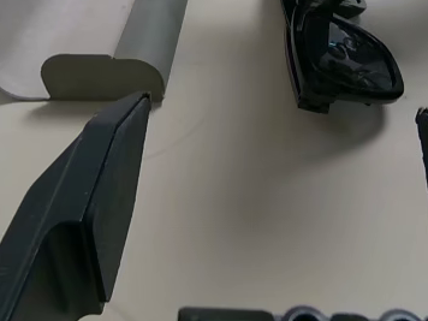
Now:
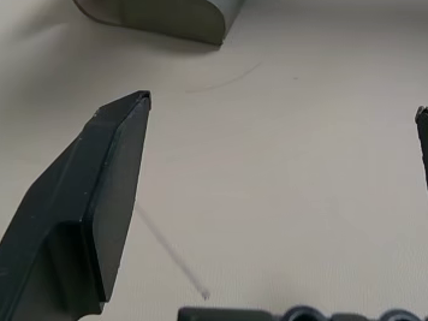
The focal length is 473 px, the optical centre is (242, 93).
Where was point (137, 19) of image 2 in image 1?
[66, 91]
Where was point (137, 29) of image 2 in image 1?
[68, 100]
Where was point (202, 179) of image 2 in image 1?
[172, 258]
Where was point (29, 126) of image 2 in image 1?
out of view
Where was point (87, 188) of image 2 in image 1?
on the gripper
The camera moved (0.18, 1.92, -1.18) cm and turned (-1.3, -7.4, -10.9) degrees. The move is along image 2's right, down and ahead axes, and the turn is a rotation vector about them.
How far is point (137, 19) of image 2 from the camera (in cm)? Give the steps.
Match in image 1: (66, 91)
Lens distortion: small
Without the rotation = (66, 91) rotated by (1.3, 7.4, 10.9) degrees = (137, 54)
Disparity in y = 54 − 19 = 35 px
Pixels from centre = 54 − 93 = -39 px
Depth = (focal length × move down − pixels from centre × move ahead) / disparity = (473 × 1.92 − (-39) × (-1.18)) / 35 = (908.16 − 46.02) / 35 = 862.14 / 35 = 24.6 cm
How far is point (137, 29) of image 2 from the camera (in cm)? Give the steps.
Match in image 1: (68, 100)
Lens distortion: small
Without the rotation = (68, 100) rotated by (1.3, 7.4, 10.9) degrees = (137, 63)
Disparity in y = 63 − 29 = 34 px
Pixels from centre = 63 − 93 = -30 px
Depth = (focal length × move down − pixels from centre × move ahead) / disparity = (473 × 1.92 − (-30) × (-1.18)) / 34 = (908.16 − 35.4) / 34 = 872.76 / 34 = 25.7 cm
